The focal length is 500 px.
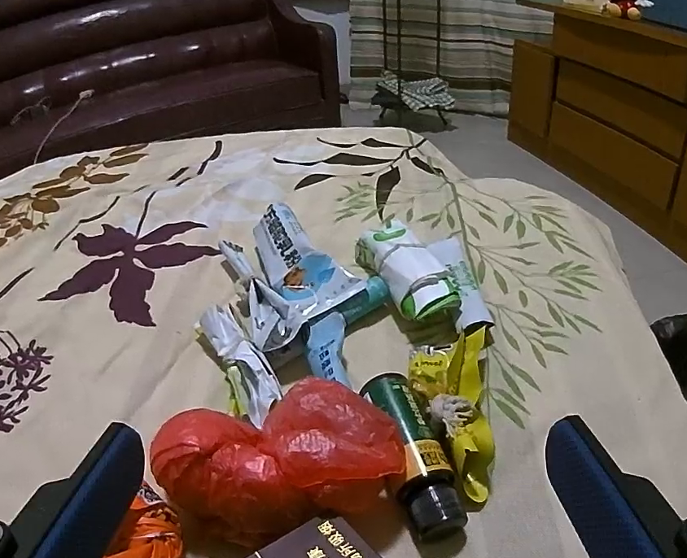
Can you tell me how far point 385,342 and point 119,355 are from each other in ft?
0.472

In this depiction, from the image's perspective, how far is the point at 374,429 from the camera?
0.168m

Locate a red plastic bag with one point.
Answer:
(271, 459)

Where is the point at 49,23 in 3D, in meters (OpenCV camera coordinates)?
(-1.396, -1.222, 1.848)

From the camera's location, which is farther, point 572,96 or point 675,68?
point 572,96

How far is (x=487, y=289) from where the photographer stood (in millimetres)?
287

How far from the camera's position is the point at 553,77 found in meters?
1.780

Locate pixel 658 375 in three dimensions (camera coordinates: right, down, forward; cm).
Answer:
(16.5, 4.9, 22.0)

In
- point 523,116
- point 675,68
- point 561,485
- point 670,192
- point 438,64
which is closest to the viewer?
point 561,485

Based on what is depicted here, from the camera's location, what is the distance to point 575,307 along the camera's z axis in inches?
10.46

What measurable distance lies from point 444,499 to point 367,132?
0.485m

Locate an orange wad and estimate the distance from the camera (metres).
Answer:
(141, 552), 0.133 metres

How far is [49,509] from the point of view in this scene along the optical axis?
72 millimetres

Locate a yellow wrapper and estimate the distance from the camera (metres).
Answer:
(474,446), 0.176 metres

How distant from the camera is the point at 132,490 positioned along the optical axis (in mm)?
100

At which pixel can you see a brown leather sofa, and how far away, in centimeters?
[116, 60], 200.7 centimeters

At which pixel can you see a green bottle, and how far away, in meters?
(417, 451), 0.175 meters

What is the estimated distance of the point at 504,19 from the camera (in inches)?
85.93

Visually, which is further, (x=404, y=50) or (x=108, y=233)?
(x=404, y=50)

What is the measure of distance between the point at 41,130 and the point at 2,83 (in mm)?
532

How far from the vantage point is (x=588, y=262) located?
306 mm

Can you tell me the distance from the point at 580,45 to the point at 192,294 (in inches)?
70.53
